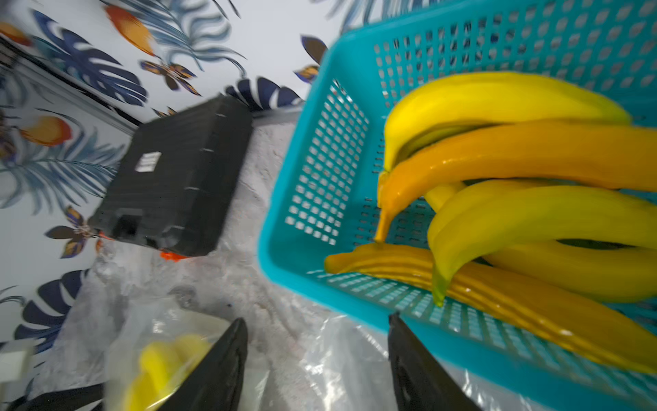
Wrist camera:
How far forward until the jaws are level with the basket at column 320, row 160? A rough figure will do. 18 cm or so.
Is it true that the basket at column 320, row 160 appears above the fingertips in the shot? Yes.
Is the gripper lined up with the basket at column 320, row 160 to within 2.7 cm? Yes
